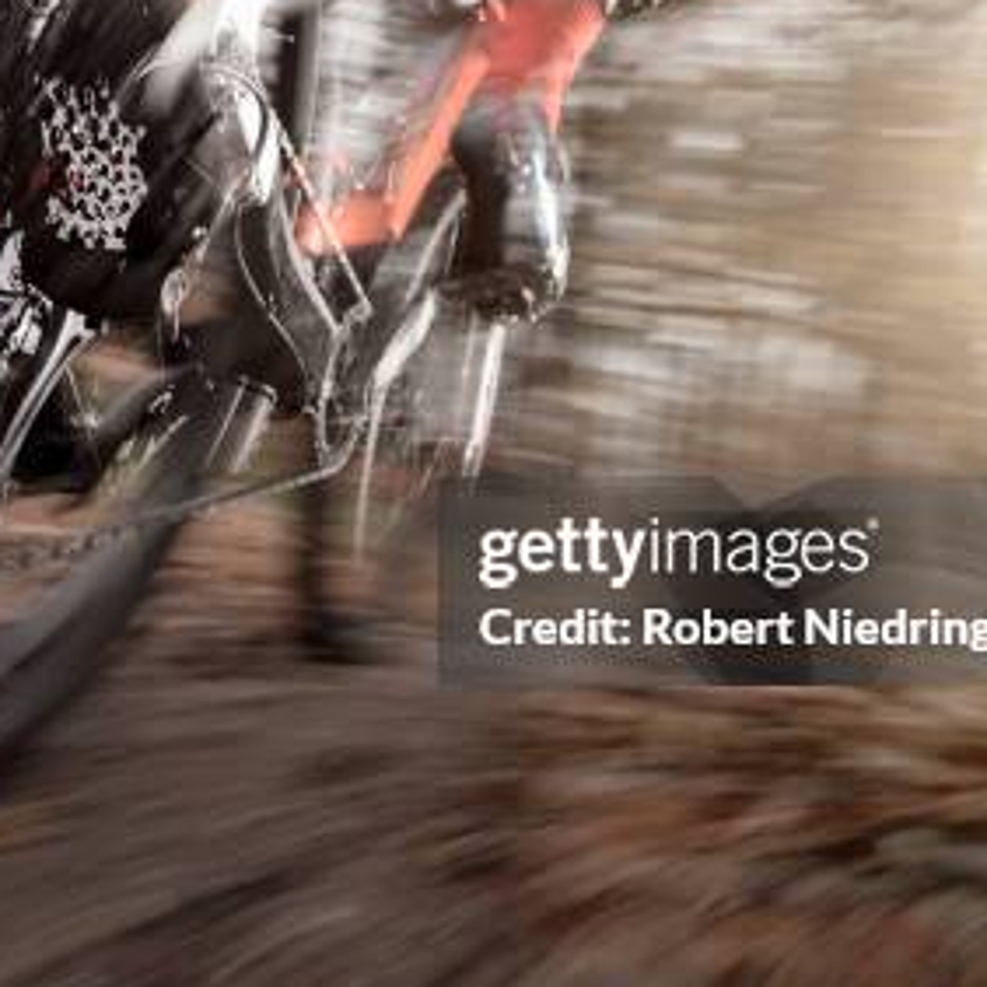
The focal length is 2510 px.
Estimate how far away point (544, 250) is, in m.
2.094
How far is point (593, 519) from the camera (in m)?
2.051
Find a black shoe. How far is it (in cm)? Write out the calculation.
Pixel: (512, 211)
Edge pixels: (509, 99), (516, 316)
Size in pixels = sqrt((516 - 509)**2 + (316 - 99)**2) = 217 px
Actual size ~ 18.0 cm
Distance from the camera = focal length * actual size / size in pixels = 2510 * 18.0 / 217 = 208.2 cm
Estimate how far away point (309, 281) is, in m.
2.043
